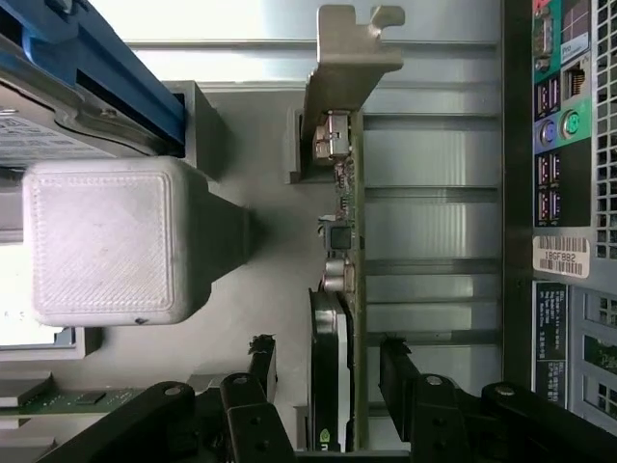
Which is nearest the camera out of the gpu at <336, 300> and the white textured block at <106, 242>?
Answer:
the white textured block
does the surface at <392, 439> exceed 50 cm in distance from the camera
(yes/no)
Answer:
no
Give the depth of the surface at <257, 166> relative to the camera.
Answer:
20 cm
Is the surface at <198, 77> farther from the camera than the surface at <576, 79>, or is it the other way around?
Answer:
the surface at <198, 77>
How much distance separates the camera from the surface at <109, 313>?
Answer:
6 cm
what is distance between the gpu at <336, 300> and the white textured block at <106, 242>
Answer:
9 cm
Tell me how far into the scene the surface at <220, 33> sits, measured from the camera.
Answer:
21 cm
